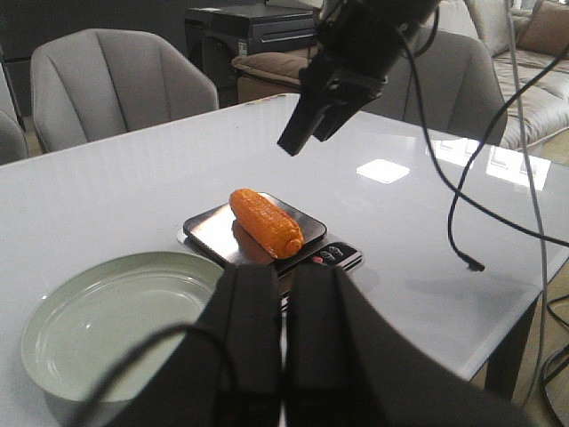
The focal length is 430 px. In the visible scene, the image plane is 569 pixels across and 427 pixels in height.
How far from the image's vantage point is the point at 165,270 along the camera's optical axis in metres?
0.505

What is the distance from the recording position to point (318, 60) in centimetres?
35.9

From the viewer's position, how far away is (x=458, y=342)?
0.427 metres

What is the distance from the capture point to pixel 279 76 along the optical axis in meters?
1.873

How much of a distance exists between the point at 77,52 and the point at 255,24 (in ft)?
3.608

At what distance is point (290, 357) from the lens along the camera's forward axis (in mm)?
84

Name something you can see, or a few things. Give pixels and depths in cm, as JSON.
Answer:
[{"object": "corn", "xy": [265, 221], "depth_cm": 48.5}, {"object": "pale green plate", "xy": [99, 315], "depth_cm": 44.8}]

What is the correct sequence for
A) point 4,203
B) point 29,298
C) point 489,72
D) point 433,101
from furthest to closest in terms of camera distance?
1. point 433,101
2. point 489,72
3. point 4,203
4. point 29,298

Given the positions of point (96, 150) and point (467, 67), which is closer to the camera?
point (96, 150)

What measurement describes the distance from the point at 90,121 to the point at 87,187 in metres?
0.505

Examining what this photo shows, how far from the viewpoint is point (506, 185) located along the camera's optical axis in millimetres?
721

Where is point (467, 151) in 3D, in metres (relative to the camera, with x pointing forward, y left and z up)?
(0.845, -0.350, 0.081)

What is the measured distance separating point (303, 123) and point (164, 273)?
251 millimetres

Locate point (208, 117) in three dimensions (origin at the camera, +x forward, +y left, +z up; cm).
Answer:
(103.0, 18.1, 17.9)

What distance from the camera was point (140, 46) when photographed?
121.6 cm

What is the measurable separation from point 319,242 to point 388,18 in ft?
0.903

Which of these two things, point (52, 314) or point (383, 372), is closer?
point (383, 372)

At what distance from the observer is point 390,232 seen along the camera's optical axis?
1.956 feet
